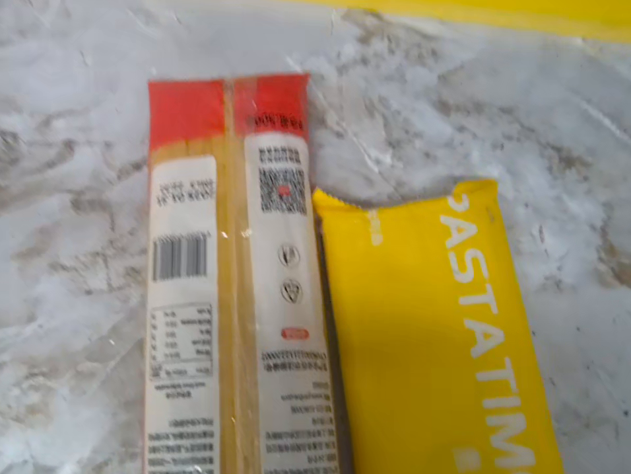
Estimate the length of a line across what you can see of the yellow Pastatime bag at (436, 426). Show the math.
True size: about 8.0 cm
Endpoints: (351, 439), (550, 411)
Size in pixels = sqrt((550 - 351)^2 + (439 - 411)^2) = 201 px
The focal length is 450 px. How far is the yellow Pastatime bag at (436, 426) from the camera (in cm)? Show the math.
Depth = focal length * true size / size in pixels = 450 * 8.0 / 201 = 17.9 cm
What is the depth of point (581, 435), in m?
0.197
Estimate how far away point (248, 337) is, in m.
0.187
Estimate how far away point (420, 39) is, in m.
0.264
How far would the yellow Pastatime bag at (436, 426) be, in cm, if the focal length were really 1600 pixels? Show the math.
Depth = focal length * true size / size in pixels = 1600 * 8.0 / 201 = 63.7 cm
